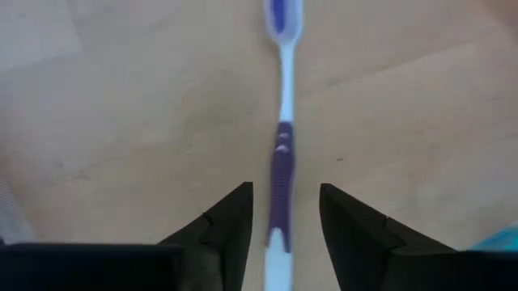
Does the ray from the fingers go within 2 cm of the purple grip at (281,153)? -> yep
